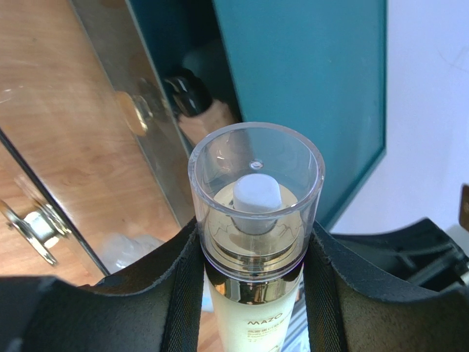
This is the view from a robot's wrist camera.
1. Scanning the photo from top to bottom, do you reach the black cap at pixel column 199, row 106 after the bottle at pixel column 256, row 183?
no
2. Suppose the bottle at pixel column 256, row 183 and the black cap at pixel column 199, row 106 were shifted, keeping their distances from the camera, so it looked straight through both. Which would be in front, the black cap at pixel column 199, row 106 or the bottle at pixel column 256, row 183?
the bottle
